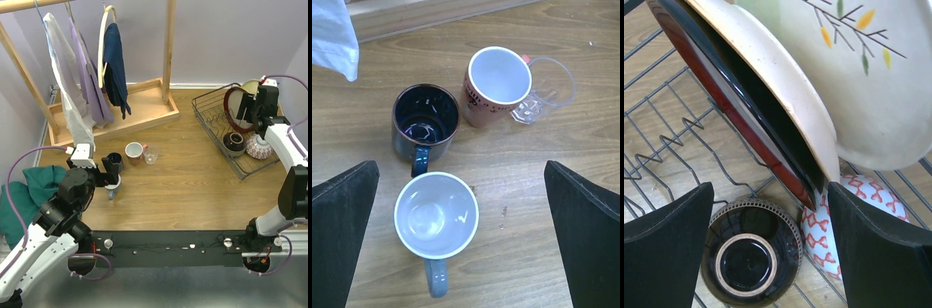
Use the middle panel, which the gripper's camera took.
jaw tip to the white mug @ (436, 215) distance = 18 centimetres
the pink-printed mug @ (495, 83) forward separation from the fingertips along the gripper's axis = 19 centimetres
the dark mug @ (426, 117) offset from the fingertips along pointing direction = 15 centimetres
left or right from the fingertips to the pink-printed mug @ (495, 83) = right
